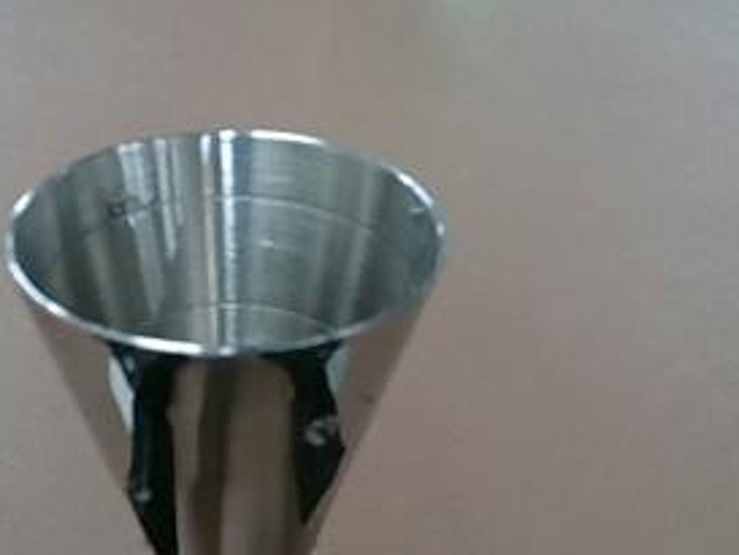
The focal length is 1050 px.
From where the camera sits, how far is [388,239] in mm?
128

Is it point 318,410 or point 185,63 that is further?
point 185,63

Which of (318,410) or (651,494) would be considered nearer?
(318,410)

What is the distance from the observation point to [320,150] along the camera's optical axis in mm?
130

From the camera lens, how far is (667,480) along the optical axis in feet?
0.839

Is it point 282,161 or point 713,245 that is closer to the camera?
point 282,161

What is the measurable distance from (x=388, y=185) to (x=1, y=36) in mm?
415

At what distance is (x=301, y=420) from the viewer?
108 millimetres

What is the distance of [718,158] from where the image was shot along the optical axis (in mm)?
423

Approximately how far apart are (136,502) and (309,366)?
3.1cm

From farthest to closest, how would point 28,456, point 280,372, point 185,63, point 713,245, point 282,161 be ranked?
point 185,63 > point 713,245 > point 28,456 > point 282,161 > point 280,372

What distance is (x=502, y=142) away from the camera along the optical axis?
1.382 feet

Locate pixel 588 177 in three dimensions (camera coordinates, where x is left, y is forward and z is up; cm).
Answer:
(-8.3, 39.9, 3.8)

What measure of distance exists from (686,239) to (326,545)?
0.190 metres

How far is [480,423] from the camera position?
0.269 metres

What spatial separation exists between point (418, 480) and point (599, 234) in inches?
5.67

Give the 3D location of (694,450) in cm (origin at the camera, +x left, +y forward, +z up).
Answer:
(-8.0, 26.6, -4.3)

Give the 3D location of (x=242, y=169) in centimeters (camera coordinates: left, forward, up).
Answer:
(1.6, 13.2, 1.4)

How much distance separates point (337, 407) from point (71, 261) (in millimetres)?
37

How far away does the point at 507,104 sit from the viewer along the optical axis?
0.456 m

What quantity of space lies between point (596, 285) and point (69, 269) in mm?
234

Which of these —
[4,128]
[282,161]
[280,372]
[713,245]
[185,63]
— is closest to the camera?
[280,372]

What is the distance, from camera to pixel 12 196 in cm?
35.4
